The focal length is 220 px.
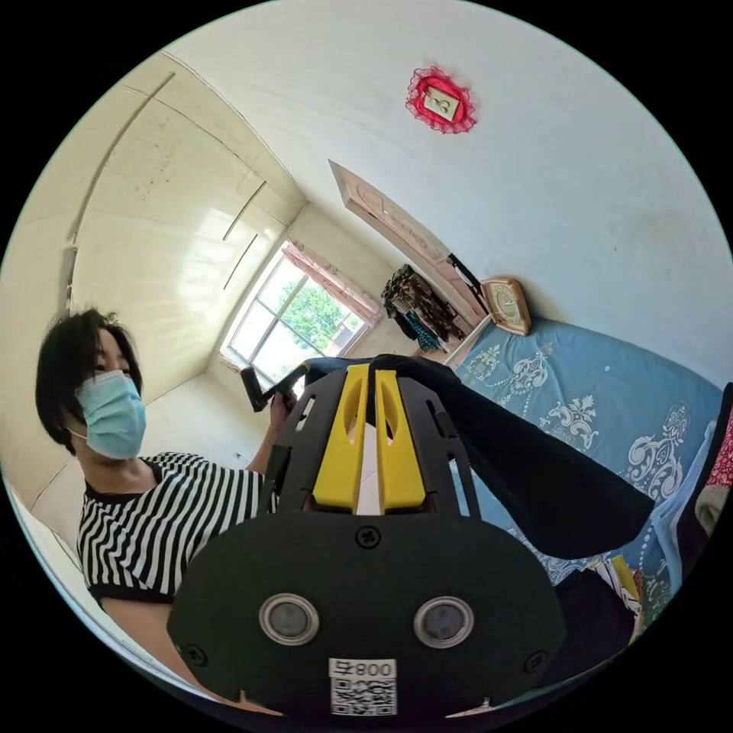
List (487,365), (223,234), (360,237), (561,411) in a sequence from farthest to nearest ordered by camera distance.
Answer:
1. (360,237)
2. (223,234)
3. (487,365)
4. (561,411)

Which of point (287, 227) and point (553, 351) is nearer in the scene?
point (553, 351)

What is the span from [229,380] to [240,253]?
2.240 metres

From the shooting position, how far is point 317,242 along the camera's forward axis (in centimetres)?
264.4

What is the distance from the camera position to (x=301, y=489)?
61 millimetres

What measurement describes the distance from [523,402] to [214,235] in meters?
2.921

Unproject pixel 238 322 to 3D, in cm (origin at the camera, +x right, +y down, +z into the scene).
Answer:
(-224.3, -90.1, 328.6)

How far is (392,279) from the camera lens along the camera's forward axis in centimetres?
223.3

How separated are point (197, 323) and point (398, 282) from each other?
9.243 feet

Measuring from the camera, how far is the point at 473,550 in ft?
0.133

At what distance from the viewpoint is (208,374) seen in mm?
3457

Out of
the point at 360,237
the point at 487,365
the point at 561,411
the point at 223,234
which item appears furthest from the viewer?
the point at 360,237

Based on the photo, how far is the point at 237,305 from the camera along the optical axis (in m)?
3.086

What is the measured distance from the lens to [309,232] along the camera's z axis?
2.599 metres

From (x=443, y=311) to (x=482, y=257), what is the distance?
1.274 meters

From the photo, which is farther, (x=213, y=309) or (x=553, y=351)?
(x=213, y=309)

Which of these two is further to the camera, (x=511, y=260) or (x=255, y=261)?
(x=255, y=261)

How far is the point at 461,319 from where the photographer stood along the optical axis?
6.874 ft

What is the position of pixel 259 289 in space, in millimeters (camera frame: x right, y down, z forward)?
(-1756, -1375, 3092)

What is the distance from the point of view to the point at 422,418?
86mm

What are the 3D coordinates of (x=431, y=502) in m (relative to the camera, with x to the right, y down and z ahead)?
(0.020, 0.040, 0.059)

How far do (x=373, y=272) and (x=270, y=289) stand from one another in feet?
5.471

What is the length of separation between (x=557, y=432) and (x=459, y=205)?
2.834 ft
